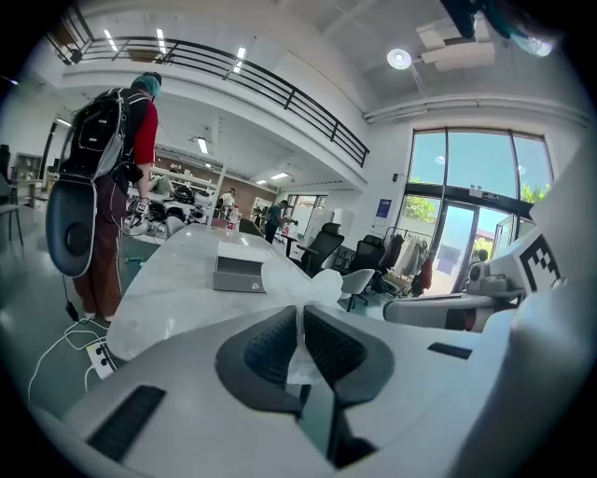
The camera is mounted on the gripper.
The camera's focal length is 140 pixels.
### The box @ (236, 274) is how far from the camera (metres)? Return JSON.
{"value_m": 0.37}

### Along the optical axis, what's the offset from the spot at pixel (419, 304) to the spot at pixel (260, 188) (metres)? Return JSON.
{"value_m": 5.47}

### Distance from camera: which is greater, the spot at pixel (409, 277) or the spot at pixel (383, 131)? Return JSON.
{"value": "spot at pixel (383, 131)"}

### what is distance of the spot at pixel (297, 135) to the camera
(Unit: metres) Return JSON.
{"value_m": 2.32}

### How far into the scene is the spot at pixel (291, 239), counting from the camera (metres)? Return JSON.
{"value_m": 1.89}

